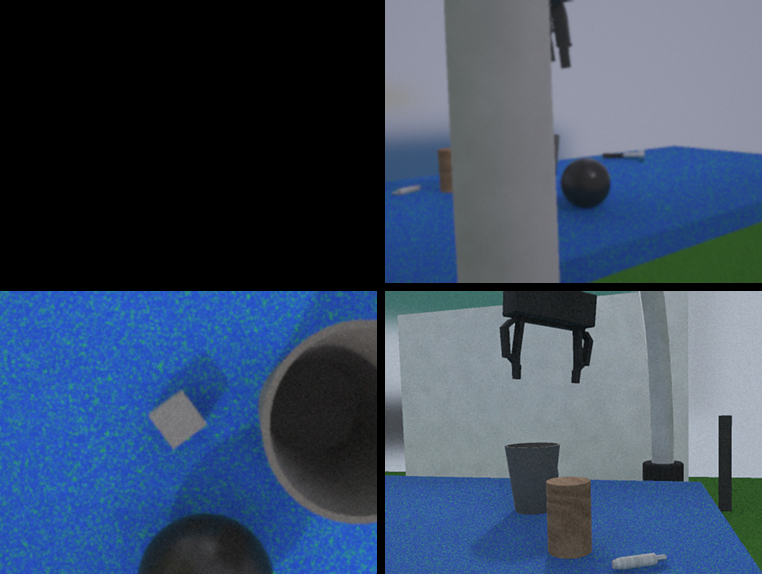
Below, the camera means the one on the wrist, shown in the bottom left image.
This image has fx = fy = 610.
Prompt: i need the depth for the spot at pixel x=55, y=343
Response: 32 cm.

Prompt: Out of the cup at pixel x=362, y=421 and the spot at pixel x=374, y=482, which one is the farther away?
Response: The cup at pixel x=362, y=421.

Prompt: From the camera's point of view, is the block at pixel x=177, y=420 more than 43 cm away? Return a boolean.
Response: False

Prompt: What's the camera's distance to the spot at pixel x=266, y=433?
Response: 23 cm.

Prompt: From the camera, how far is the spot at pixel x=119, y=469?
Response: 32 cm.

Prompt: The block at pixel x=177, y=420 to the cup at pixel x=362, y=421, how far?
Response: 9 cm.

